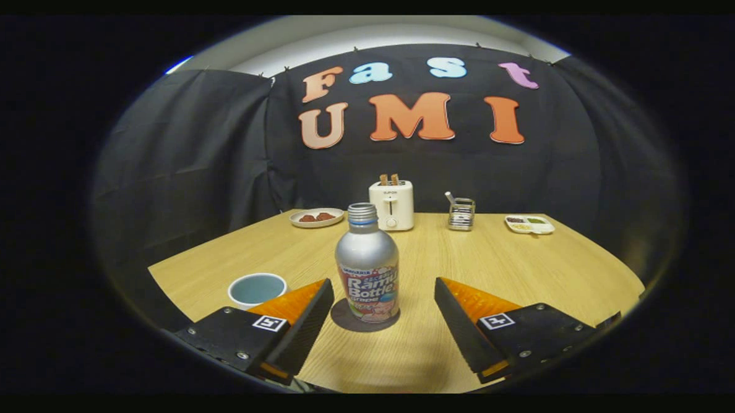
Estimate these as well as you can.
Depth-wise, the coaster at pixel x=347, y=321 or the toaster at pixel x=391, y=204: which comes first?
Closer: the coaster
How far into the scene is the bottle at pixel x=367, y=263, counting from the camera?
I'd say 7.8 in.
Determine whether the cup at pixel x=257, y=290 is positioned at a distance of less than 20 in from the camera. Yes or no?
Yes.
Compute the norm of the vector from the bottle at pixel x=367, y=263 to the table at pixel x=508, y=273.
12.6 in
Please report how much more distance separates the camera from point x=395, y=214 than from the table at pixel x=508, y=273.
Point x=395, y=214 sits 13.9 in further back.
Point x=263, y=149 or point x=225, y=215: which one is nearer the camera?
Pretty sure it's point x=225, y=215.
